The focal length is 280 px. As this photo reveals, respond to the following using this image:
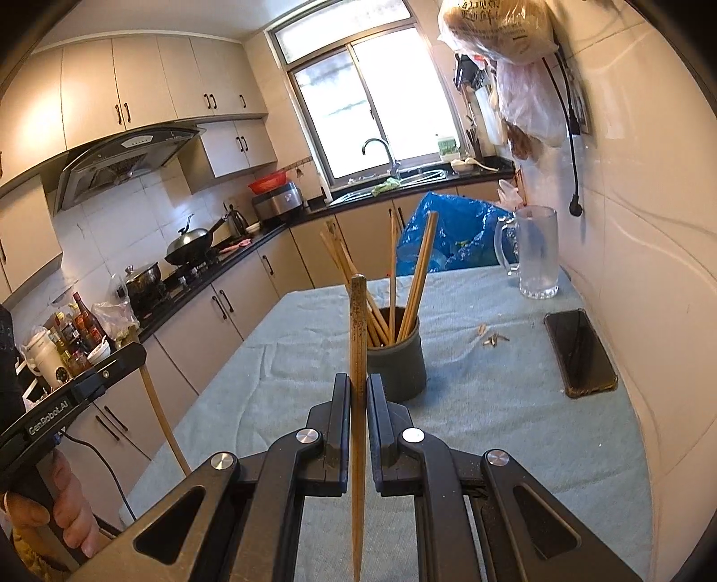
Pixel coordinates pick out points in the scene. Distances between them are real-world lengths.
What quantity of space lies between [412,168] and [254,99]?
4.534 feet

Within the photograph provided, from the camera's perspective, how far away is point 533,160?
0.747 m

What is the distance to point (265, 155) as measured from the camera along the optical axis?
1887 millimetres

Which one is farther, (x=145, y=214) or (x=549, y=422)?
(x=145, y=214)

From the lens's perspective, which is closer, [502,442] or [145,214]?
[502,442]

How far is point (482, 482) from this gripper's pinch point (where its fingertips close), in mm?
79

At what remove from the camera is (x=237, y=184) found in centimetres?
194.2

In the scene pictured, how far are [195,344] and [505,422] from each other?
46.88 inches

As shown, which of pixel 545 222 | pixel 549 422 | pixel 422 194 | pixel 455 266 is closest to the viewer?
pixel 549 422

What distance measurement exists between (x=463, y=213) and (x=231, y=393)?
787mm

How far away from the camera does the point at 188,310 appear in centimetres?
105.2

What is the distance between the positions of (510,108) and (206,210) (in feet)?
6.377

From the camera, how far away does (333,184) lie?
6.948 ft

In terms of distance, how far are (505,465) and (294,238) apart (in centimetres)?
184.2

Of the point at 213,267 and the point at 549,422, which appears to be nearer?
the point at 549,422

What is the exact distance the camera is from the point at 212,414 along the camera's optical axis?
0.416m

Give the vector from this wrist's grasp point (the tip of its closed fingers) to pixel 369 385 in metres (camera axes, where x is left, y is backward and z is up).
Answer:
(-0.006, 0.018, 0.005)

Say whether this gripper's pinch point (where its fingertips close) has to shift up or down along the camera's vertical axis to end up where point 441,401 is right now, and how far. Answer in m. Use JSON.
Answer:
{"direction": "down", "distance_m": 0.078}

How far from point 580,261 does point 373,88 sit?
1.880 meters

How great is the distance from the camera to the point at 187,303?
1.047m

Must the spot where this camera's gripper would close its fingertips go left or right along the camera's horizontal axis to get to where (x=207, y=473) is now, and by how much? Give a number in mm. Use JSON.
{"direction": "left", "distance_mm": 41}

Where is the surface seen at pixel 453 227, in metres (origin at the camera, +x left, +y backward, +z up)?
(-0.310, -0.789, 0.255)

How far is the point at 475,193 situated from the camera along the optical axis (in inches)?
48.94

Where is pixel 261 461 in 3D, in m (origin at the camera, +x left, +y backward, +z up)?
(0.027, -0.069, -0.045)

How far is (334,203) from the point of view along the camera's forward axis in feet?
5.444

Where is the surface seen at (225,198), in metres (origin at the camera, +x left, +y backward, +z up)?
(1.000, -1.858, 0.861)

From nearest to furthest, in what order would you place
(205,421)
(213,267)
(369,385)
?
(369,385) → (205,421) → (213,267)
